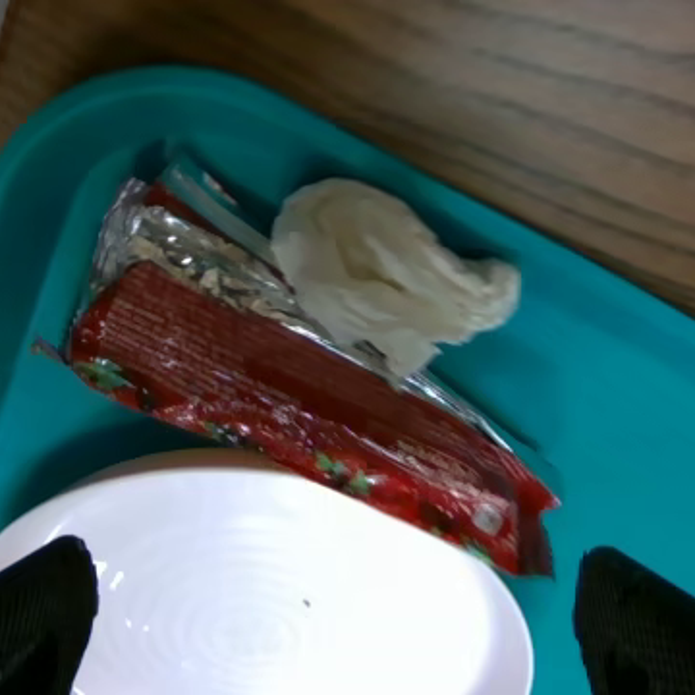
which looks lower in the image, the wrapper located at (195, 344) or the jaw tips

the jaw tips

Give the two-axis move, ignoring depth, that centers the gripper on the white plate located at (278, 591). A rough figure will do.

2 cm to the left, 9 cm down

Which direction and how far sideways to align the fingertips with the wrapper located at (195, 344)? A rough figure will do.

3 cm to the left

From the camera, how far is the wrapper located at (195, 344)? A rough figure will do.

14 cm

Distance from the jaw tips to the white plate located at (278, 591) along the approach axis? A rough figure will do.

8 cm

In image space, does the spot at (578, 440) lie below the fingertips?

no

